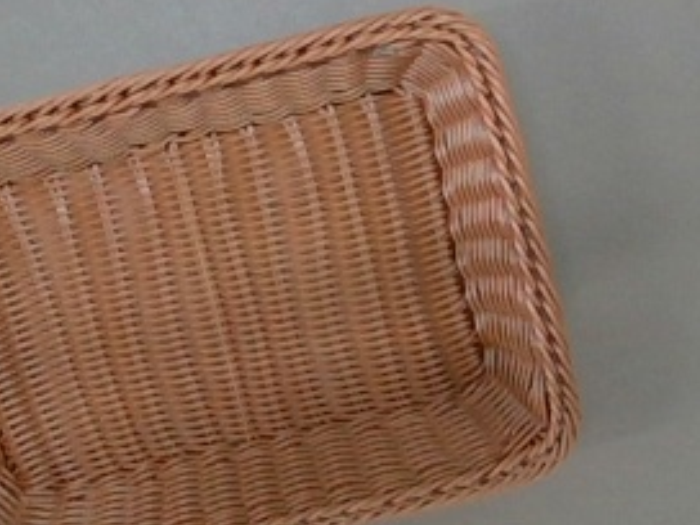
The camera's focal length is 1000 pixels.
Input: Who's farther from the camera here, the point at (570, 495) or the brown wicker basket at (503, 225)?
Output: The point at (570, 495)
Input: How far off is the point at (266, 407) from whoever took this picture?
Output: 56.0 cm
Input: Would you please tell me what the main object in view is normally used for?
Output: Holding or carrying items.
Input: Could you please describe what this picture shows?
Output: An empty brown woven basket with a braided rim sits on a plain grey surface, with its left side cut off by the edge of the picture.
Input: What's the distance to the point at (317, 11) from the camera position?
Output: 52.5 cm
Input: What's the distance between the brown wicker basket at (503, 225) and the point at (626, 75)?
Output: 11.7 cm
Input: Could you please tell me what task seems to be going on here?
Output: No clear task is visible.
